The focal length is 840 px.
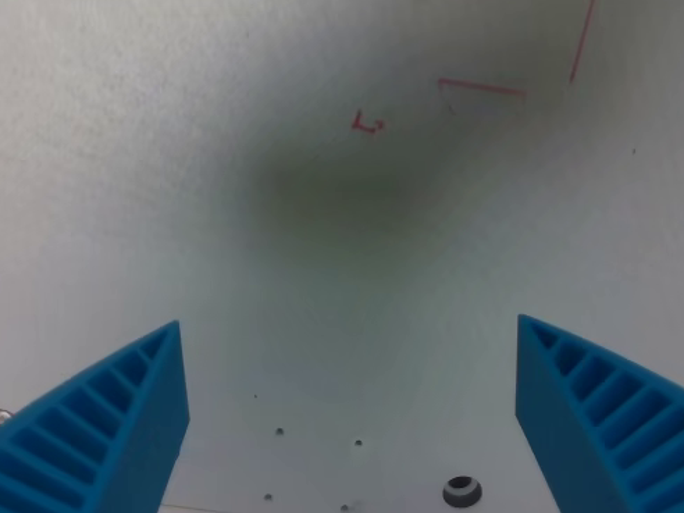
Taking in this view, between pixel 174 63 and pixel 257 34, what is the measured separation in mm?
31

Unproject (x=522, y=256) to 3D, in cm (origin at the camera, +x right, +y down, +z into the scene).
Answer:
(7.0, 0.0, 32.5)

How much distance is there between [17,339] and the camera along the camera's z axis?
0.34 m

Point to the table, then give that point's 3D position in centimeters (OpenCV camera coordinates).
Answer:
(102, 146), at (-8.6, -4.0, 30.6)

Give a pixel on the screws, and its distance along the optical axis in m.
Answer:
(462, 492), 0.370 m

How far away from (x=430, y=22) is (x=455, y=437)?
0.569ft

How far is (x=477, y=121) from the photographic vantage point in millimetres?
303

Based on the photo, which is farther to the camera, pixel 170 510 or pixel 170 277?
pixel 170 510

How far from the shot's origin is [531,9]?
0.942ft

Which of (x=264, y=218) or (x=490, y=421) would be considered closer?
(x=264, y=218)

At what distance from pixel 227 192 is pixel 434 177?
7.7cm

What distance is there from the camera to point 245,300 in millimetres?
332

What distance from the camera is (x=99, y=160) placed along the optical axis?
12.12 inches

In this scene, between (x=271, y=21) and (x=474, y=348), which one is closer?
(x=271, y=21)

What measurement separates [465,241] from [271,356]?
91 mm

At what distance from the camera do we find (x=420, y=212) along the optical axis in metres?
0.32

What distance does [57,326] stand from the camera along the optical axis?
335mm

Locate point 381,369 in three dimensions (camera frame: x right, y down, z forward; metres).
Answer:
(0.016, 0.047, 0.345)

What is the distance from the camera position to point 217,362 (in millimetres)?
343
